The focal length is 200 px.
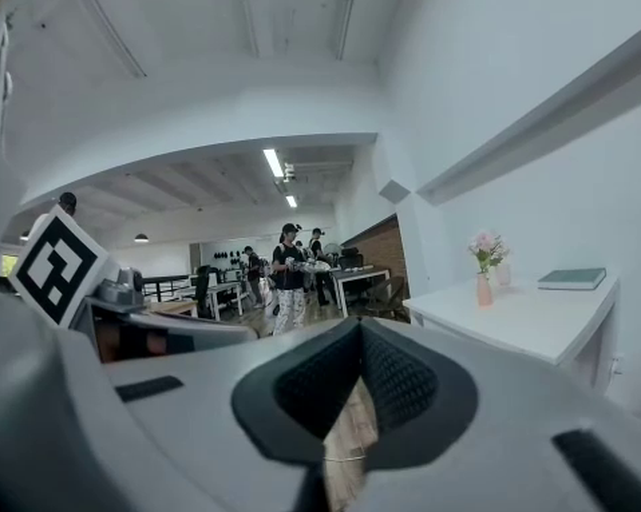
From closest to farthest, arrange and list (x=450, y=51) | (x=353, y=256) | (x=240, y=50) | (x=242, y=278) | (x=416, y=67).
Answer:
(x=450, y=51) → (x=416, y=67) → (x=240, y=50) → (x=353, y=256) → (x=242, y=278)

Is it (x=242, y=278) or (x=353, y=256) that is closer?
(x=353, y=256)

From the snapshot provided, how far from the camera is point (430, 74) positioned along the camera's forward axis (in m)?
0.891

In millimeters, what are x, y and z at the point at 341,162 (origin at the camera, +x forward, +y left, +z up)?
(3669, -384, 1839)

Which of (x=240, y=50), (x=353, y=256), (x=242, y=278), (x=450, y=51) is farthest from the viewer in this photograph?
(x=242, y=278)

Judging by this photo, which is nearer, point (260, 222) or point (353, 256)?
point (353, 256)

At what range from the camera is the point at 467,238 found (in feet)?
3.828

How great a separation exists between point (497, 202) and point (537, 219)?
27.4cm

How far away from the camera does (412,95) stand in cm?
116.4

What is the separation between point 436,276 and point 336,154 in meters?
3.286

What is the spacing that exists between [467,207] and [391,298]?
1296mm

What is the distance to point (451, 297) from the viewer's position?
86.0 cm

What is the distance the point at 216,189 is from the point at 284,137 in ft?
15.688

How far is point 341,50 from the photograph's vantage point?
1449 millimetres

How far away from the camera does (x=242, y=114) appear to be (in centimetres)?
158.0

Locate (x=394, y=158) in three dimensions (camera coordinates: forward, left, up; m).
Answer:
(1.522, -0.624, 0.841)

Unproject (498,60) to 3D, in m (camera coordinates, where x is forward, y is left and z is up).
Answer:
(0.413, -0.775, 0.862)

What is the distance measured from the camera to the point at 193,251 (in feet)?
20.326

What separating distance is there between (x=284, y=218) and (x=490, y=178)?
18.462 ft

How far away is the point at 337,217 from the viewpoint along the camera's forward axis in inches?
227.97

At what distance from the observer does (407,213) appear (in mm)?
1662

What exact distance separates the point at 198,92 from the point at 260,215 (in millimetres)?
4524

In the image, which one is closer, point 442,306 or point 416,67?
point 442,306
